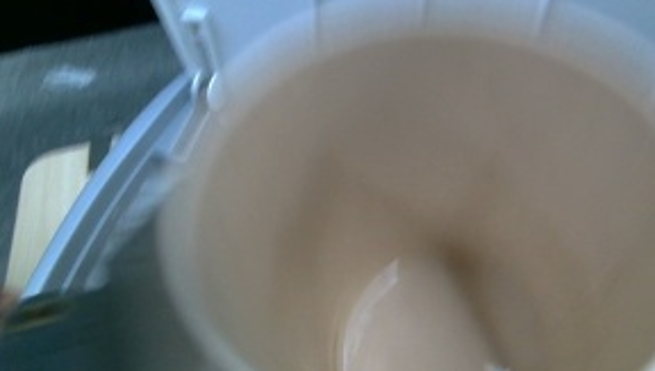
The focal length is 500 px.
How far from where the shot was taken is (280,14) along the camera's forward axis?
15.7 centimetres

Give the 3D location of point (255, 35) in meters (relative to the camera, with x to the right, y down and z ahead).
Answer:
(-0.023, -0.050, 0.164)

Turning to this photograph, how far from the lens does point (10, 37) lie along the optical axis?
137.0cm

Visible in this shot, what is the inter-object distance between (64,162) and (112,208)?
0.382 meters

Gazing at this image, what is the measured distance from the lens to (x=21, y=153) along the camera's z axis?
1.392 m

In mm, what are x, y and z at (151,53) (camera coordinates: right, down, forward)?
(-535, -405, 1551)

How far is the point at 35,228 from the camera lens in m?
0.458

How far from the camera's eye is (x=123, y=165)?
16.2 centimetres

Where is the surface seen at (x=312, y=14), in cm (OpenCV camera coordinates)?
(-0.4, -5.4, 15.5)

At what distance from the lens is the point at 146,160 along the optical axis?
0.550 feet

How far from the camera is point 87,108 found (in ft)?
4.791

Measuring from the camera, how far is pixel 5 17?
51.81 inches

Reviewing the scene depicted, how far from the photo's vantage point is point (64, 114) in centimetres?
145.5

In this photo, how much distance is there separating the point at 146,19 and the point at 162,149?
1392 millimetres
